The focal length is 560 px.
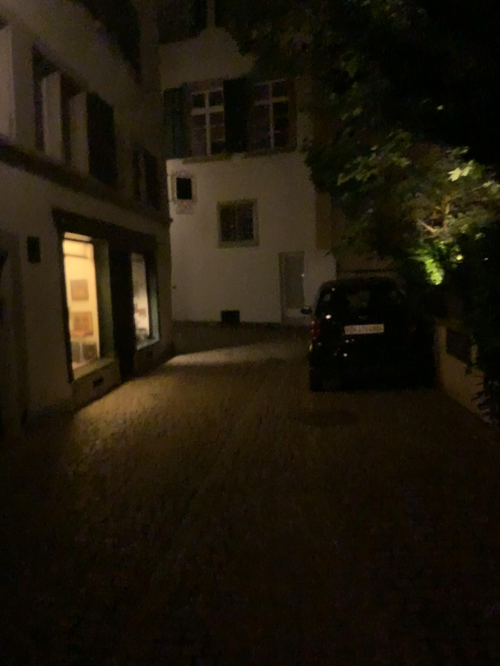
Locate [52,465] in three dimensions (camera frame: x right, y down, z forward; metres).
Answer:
(-1.63, 1.16, 4.65)

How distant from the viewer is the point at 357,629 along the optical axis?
2.44m

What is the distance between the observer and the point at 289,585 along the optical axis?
9.24 feet

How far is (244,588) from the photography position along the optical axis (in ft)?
9.26

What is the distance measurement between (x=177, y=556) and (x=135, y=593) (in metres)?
0.39

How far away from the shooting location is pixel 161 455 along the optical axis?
4.93m

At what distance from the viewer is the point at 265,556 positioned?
3121 mm

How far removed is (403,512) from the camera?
3578 mm

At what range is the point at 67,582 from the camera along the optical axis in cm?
290

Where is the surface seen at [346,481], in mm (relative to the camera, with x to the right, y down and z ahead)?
(723, 1155, 4160)

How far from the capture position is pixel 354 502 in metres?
3.78

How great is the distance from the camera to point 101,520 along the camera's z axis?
367 cm

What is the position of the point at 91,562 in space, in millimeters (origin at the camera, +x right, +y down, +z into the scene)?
(-881, 1320, 3131)

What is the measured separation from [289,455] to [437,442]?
1322mm
